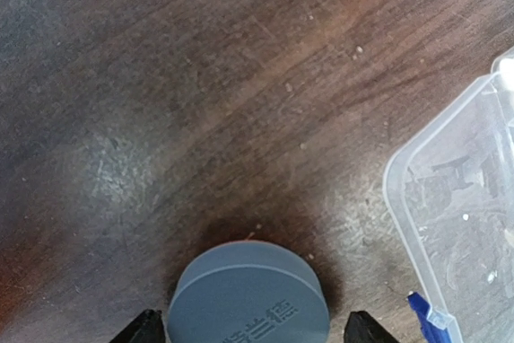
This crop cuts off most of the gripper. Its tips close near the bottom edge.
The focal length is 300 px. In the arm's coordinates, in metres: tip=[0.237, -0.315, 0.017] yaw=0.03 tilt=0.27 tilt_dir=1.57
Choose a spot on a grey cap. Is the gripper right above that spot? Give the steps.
Grey cap: at (248, 316)
Going straight down, the gripper lands at: (255, 329)
Gap right in the image ≈ -0.002 m
Gap up in the image ≈ 0.013 m
Image right, in the arm's axes = (cos(yaw), sin(yaw)) = (cos(0.03), sin(0.03)) = (1.000, 0.030)
Image up, in the arm's axes = (-sin(yaw), cos(yaw)) = (-0.030, 1.000)
Move = gap right × image right + gap up × image up = -0.002 × (1.000, 0.030) + 0.013 × (-0.030, 1.000) = (-0.002, 0.013) m
Target = tip + move = (0.237, -0.315) + (-0.002, 0.013) = (0.235, -0.302) m
Distance to move = √((-0.002)² + 0.013²) = 0.013 m
Lined up (within 0.02 m)? 0.013 < 0.02, so yes
